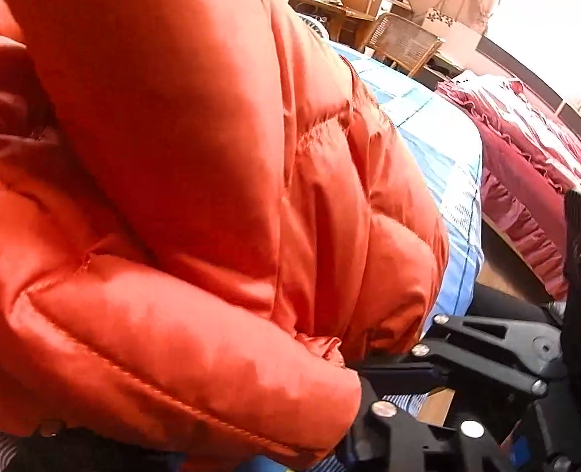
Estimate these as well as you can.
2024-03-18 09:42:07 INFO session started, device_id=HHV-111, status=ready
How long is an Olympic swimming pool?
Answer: An Olympic swimming pool is 50 metres long.
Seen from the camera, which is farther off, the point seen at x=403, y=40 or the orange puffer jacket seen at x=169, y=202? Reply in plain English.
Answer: The point seen at x=403, y=40 is deeper.
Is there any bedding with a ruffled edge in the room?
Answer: Yes, there is.
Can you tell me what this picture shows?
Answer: A puffy orange quilted garment fills much of the view beside a black gripper, with a blue and white patterned surface and a bed with red and pink covers behind it.
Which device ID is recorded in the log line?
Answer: HHV-111
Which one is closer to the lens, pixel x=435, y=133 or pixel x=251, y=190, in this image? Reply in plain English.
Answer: Pixel x=251, y=190 is nearer.
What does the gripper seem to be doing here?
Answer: Handling a puffy orange garment
